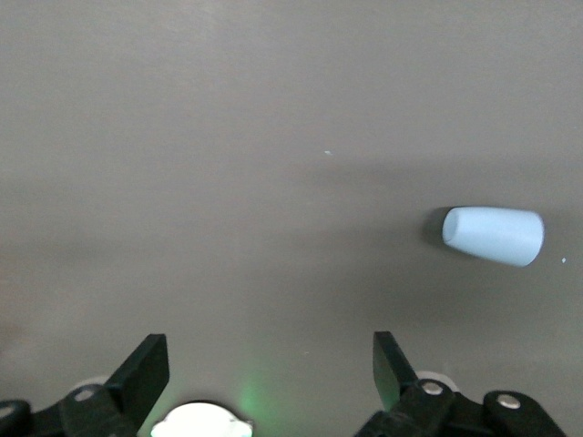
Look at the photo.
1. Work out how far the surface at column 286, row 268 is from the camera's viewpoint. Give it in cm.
55.0 centimetres.
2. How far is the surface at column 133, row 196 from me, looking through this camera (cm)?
The camera is 50.6 centimetres from the surface at column 133, row 196.
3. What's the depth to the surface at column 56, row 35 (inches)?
16.9 inches, roughly.
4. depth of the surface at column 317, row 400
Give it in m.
The surface at column 317, row 400 sits about 0.653 metres away.
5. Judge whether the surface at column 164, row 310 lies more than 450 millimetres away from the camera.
Yes.
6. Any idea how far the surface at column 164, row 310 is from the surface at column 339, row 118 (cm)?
40.9 centimetres
